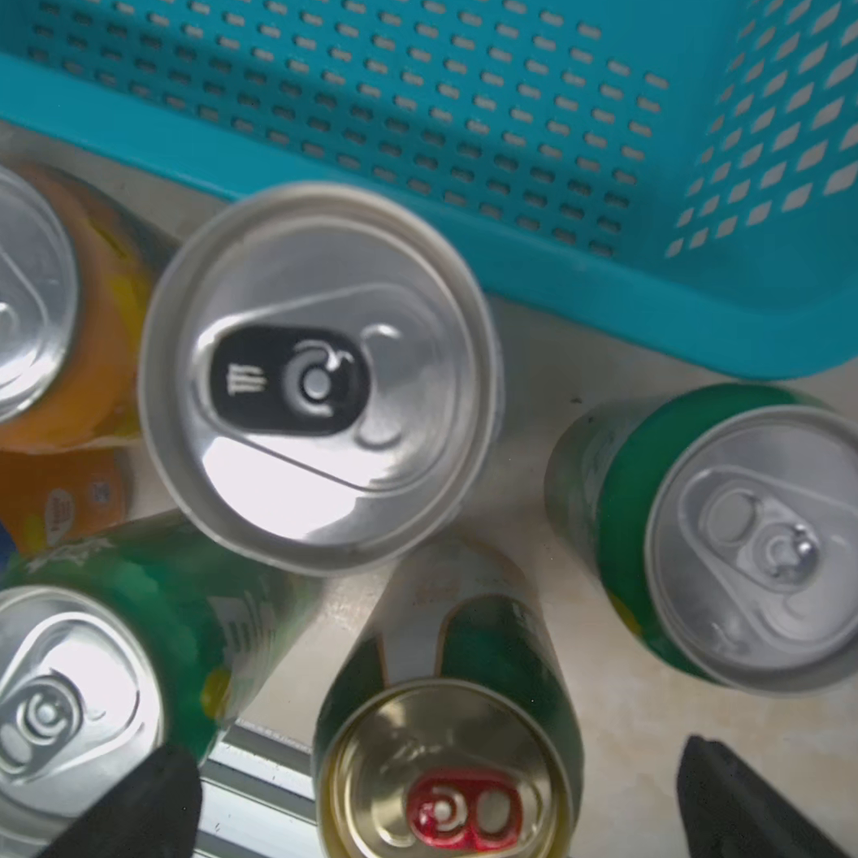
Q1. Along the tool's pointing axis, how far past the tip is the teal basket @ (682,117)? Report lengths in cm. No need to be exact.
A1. 17 cm.

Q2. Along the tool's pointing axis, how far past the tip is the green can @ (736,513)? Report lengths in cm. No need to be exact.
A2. 3 cm.

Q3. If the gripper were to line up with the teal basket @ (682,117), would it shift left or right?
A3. Right.

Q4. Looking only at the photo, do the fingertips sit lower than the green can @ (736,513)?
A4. Yes.

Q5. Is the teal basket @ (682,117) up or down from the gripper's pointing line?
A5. Up.

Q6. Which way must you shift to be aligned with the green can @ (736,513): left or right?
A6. Right.

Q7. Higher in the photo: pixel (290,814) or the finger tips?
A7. The finger tips.

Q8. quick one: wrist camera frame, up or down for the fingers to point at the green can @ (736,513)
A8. Up.

